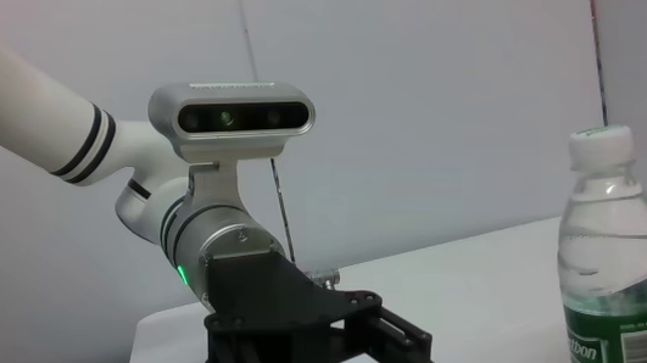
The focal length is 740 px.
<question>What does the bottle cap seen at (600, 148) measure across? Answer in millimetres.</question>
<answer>21 mm.</answer>
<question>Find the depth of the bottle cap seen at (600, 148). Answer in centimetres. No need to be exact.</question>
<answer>39 cm.</answer>
